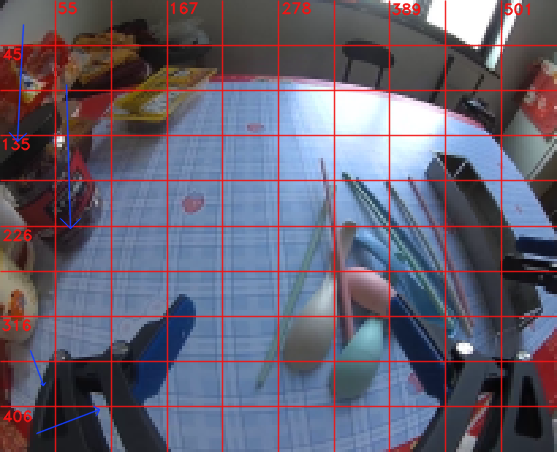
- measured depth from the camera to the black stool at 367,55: 86.0 centimetres
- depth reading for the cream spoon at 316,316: 18.3 centimetres
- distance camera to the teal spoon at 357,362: 16.1 centimetres
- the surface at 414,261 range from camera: 22.0 centimetres
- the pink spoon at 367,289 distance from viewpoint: 20.0 centimetres
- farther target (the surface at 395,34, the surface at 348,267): The surface at 395,34
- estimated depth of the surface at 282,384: 16.3 centimetres
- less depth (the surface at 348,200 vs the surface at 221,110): The surface at 348,200
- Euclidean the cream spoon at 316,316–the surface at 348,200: 15.0 centimetres
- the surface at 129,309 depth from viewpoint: 18.1 centimetres
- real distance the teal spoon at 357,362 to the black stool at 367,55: 117.8 centimetres
